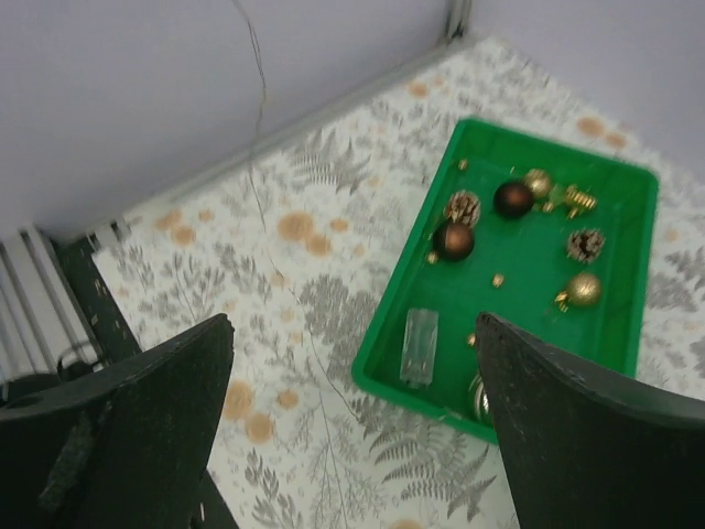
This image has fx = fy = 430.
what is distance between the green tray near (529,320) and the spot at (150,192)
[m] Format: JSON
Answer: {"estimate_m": 0.532}
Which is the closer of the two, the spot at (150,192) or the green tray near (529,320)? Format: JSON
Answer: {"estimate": "green tray near (529,320)"}
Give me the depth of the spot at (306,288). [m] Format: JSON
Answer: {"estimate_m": 0.508}
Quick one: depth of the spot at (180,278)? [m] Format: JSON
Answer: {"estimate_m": 0.515}
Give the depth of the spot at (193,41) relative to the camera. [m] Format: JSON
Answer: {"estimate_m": 0.503}
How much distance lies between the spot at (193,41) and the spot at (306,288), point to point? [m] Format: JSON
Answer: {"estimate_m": 0.320}
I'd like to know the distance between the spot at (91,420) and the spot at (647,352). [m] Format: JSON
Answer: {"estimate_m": 0.543}
